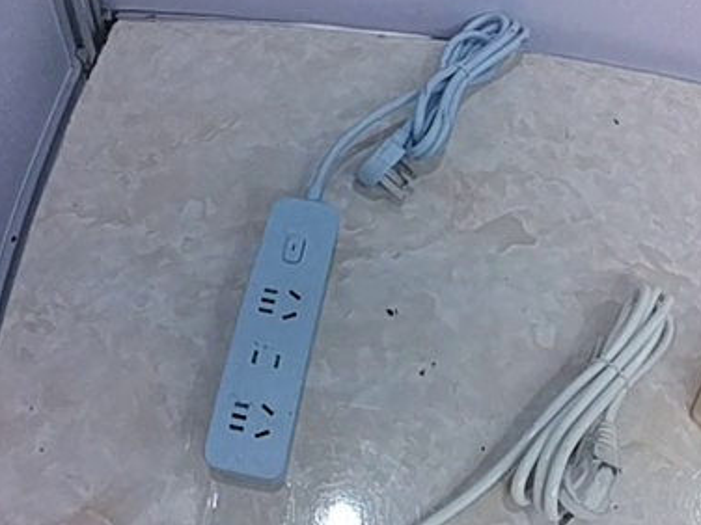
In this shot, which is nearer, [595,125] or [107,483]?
[107,483]

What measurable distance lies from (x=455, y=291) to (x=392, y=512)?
147 millimetres

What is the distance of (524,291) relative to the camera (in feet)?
1.38

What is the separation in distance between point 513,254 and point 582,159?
0.364 ft

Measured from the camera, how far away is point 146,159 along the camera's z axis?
0.46 metres

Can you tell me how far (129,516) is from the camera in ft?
1.11

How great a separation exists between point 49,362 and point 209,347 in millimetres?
105

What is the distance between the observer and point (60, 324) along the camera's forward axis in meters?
0.39

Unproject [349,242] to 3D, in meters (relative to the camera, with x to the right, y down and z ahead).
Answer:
(-0.001, -0.013, 0.432)

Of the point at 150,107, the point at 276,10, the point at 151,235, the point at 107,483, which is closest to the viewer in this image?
the point at 107,483

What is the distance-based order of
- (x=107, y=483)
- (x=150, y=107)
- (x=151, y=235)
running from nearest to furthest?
1. (x=107, y=483)
2. (x=151, y=235)
3. (x=150, y=107)

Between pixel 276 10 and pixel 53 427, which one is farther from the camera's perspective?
pixel 276 10

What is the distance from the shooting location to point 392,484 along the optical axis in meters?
0.35

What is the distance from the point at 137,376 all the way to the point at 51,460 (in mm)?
74

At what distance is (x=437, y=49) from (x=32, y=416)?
0.41 metres

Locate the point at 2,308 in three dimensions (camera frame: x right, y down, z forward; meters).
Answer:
(-0.243, 0.029, 0.415)

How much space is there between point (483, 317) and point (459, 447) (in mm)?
87

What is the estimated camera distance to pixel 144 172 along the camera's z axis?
455 mm

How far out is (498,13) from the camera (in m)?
0.52

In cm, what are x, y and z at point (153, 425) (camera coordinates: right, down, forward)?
(-11.6, 9.3, 36.6)

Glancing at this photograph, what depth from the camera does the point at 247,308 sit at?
0.38 metres

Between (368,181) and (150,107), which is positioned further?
(150,107)

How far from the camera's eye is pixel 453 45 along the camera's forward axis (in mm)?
504
